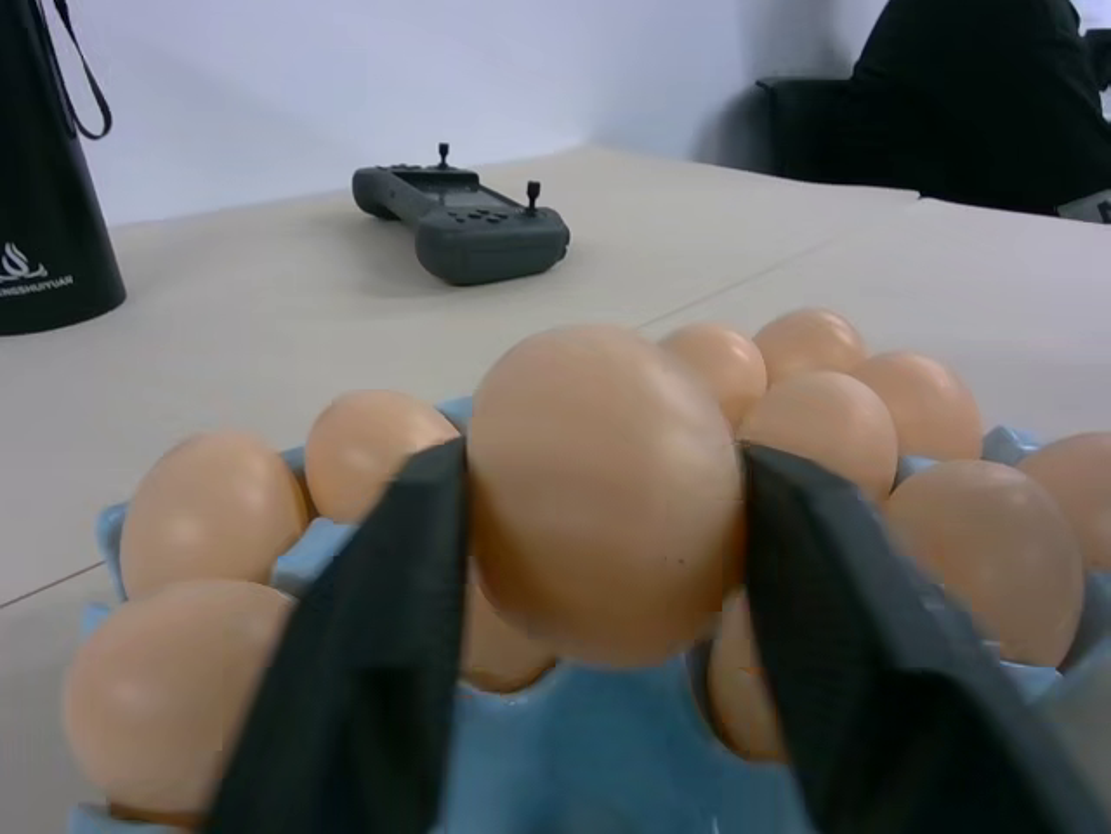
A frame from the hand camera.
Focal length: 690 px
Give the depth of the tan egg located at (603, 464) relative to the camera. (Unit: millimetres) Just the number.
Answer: 85
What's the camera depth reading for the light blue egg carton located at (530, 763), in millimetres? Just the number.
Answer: 113
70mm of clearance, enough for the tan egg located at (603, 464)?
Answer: yes
